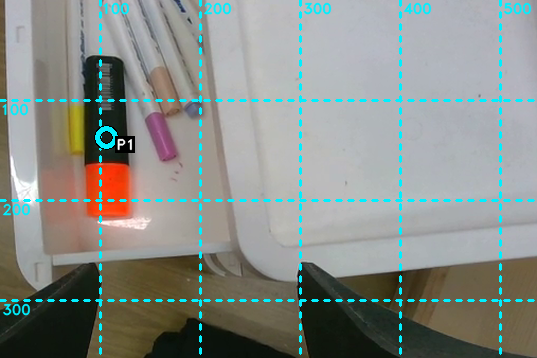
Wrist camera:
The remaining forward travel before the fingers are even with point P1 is 12.6 cm.
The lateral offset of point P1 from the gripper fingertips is 6.0 cm to the left.
